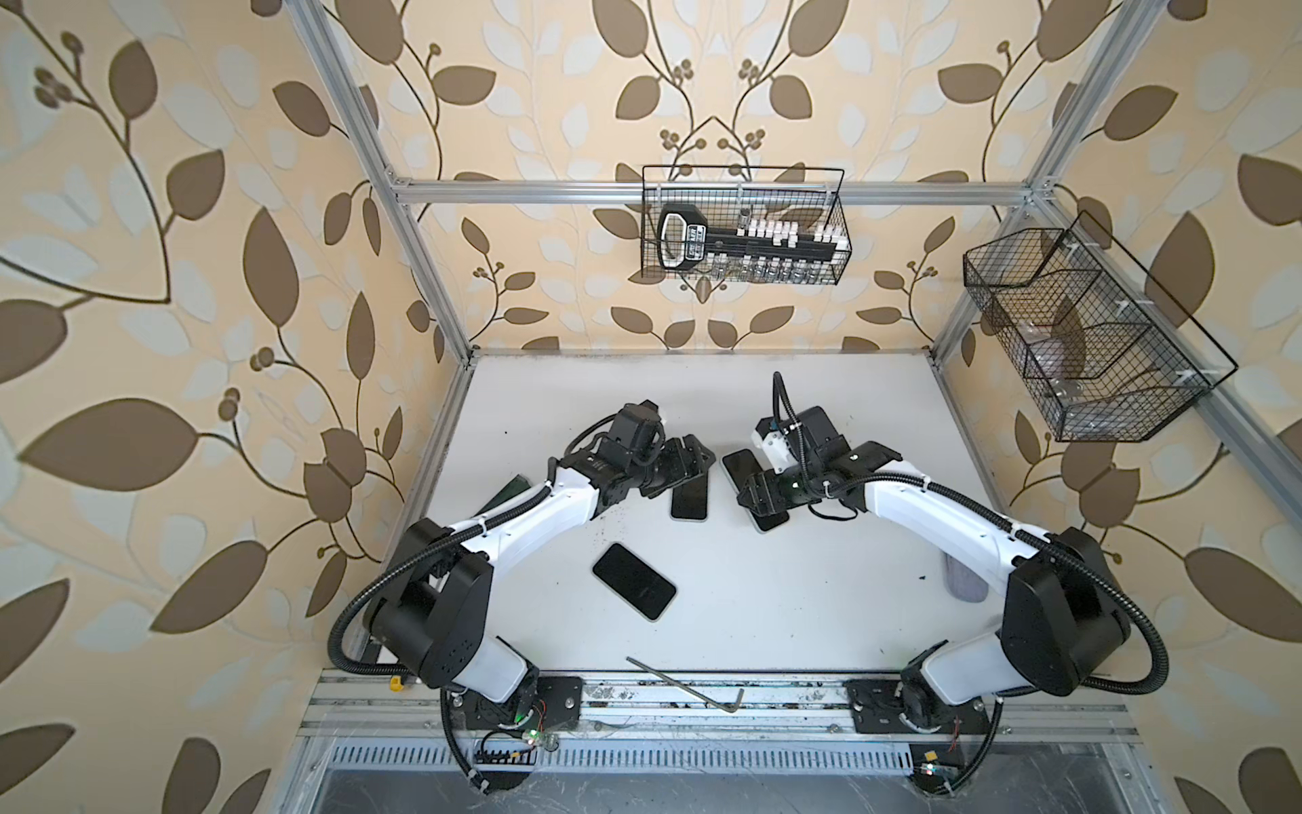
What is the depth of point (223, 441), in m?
0.612
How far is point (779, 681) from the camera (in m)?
0.779
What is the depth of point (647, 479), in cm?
72.9
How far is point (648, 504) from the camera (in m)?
0.973
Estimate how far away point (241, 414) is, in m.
0.632
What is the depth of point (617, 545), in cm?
91.1
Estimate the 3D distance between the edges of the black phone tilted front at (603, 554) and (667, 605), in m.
0.143
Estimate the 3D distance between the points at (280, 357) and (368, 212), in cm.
34.1
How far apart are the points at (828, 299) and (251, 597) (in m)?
1.144
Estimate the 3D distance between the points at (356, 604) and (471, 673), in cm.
19.6
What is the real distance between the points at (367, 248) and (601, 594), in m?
0.755
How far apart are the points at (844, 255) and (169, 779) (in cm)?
111.9
